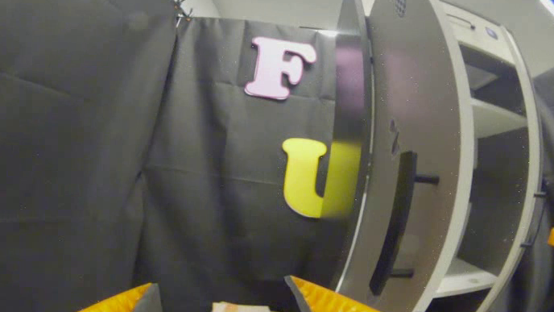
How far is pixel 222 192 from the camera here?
876 millimetres

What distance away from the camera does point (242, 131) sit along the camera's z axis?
3.072 feet

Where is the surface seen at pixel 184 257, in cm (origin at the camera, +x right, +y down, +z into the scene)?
(-31.3, 42.0, 81.6)

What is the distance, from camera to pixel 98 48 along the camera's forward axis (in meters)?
0.586

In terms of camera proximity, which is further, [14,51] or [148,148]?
[148,148]

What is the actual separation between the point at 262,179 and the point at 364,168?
544 mm

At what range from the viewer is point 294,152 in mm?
935

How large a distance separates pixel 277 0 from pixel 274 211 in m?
2.297

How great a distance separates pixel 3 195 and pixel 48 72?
0.374 meters

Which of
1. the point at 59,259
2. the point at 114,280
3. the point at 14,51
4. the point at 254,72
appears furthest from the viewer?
the point at 254,72

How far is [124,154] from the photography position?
739 millimetres

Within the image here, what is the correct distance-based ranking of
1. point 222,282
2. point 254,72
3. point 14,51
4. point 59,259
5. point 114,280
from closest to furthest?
point 14,51 < point 59,259 < point 114,280 < point 222,282 < point 254,72

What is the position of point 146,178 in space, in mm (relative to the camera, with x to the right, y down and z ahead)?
(-462, 95, 834)

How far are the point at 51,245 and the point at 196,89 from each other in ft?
2.649

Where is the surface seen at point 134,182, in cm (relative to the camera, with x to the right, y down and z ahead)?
(-49.4, 10.9, 79.8)

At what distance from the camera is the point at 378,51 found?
426mm

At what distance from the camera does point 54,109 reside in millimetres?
461

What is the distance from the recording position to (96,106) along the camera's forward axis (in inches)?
23.99

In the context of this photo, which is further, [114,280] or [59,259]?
[114,280]

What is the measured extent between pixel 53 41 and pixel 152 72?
455 mm

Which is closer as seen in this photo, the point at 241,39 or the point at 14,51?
the point at 14,51

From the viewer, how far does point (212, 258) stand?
2.735 feet

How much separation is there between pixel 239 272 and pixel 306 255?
0.818ft
